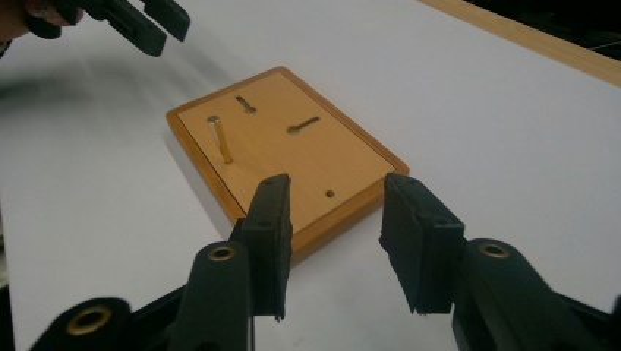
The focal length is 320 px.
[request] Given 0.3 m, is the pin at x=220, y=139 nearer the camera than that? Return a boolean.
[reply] true
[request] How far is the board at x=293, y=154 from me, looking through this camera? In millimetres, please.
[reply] 234 mm
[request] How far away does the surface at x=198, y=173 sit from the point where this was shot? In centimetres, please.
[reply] 25.3 cm
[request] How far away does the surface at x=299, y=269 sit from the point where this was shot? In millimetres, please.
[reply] 201 mm
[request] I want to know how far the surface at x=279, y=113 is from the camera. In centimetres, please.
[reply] 26.4 cm
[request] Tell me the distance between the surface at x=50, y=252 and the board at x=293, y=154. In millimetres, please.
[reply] 177 mm
